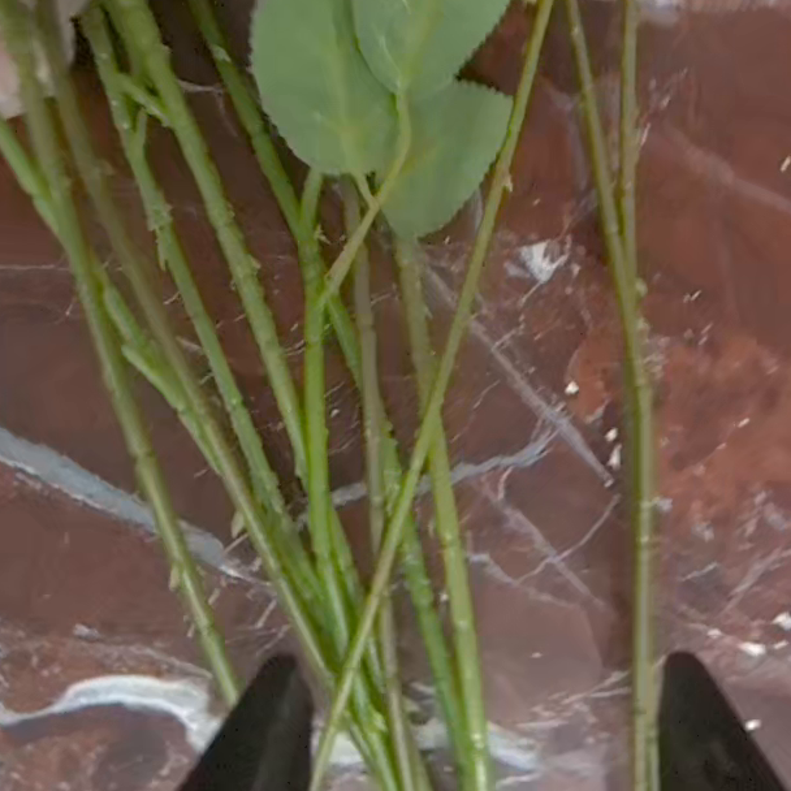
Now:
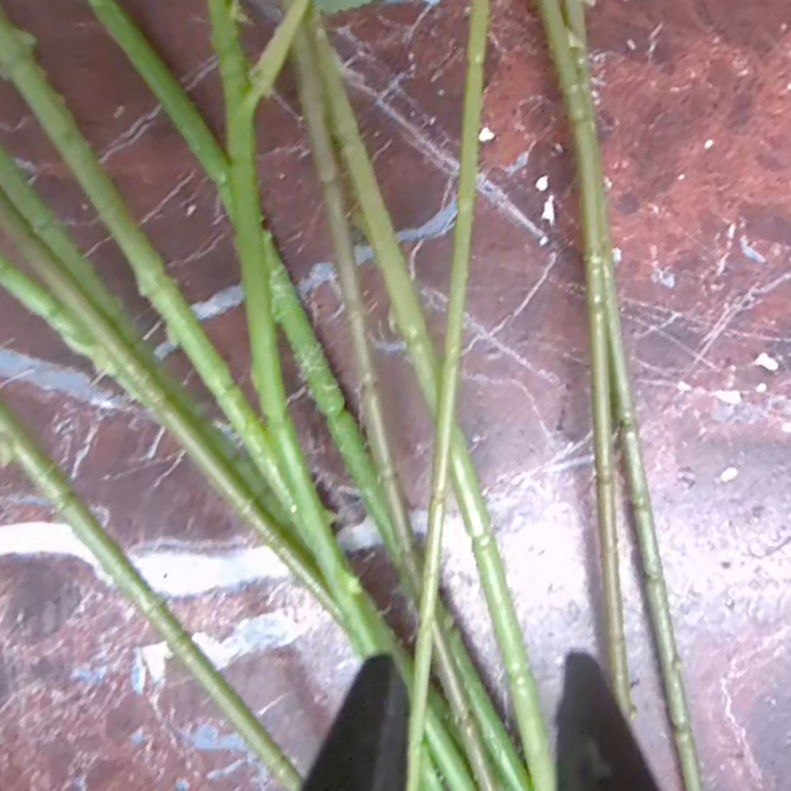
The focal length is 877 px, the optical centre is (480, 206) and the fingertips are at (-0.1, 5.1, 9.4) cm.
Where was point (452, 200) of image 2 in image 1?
[539, 437]
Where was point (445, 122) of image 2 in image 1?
[541, 373]
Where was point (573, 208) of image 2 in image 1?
[632, 459]
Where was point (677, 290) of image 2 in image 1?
[713, 543]
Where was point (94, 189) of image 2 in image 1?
[279, 383]
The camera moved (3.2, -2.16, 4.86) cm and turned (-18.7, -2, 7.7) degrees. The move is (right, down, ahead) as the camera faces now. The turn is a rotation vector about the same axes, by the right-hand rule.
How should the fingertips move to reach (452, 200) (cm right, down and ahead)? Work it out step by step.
Match in image 1: (539, 437)
Lens distortion: small
With the camera's turn undone = (539, 437) rotated by (18.7, 2, -7.7) degrees = (578, 135)
Parallax in x = 578 − 452 = 126 px
Pixels from centre = 578 − 480 = 98 px
Depth = (focal length × move right − pixels from centre × move ahead) / parallax = (877 × 3.2 − 98 × 4.86) / 126 = (2806.4 − 476.28) / 126 = 2330.12 / 126 = 18.5 cm
Right of the camera = (x − centre x) × depth / focal length = (452 − 480) × 18.5 / 877 = -0.6 cm
Down from the camera = (y − centre y) × depth / focal length = (200 − 206) × 18.5 / 877 = -0.1 cm
Offset = (right, down, depth) − fingertips = (-0.6, -0.1, 18.5) − (-0.1, 5.1, 9.4) = (-0.5, -5.2, 9.1) cm
Between the fingers? no
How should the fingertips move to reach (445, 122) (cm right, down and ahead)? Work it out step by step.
Match in image 1: (541, 373)
Lens distortion: small
With the camera's turn undone = (541, 373) rotated by (18.7, 2, -7.7) degrees = (574, 73)
Parallax in x = 574 − 445 = 129 px
Pixels from centre = 574 − 480 = 94 px
Depth = (focal length × move right − pixels from centre × move ahead) / parallax = (877 × 3.2 − 94 × 4.86) / 129 = (2806.4 − 456.84) / 129 = 2349.56 / 129 = 18.2 cm
Right of the camera = (x − centre x) × depth / focal length = (445 − 480) × 18.2 / 877 = -0.7 cm
Down from the camera = (y − centre y) × depth / focal length = (122 − 206) × 18.2 / 877 = -1.7 cm
Offset = (right, down, depth) − fingertips = (-0.7, -1.7, 18.2) − (-0.1, 5.1, 9.4) = (-0.6, -6.8, 8.8) cm
Between the fingers? no
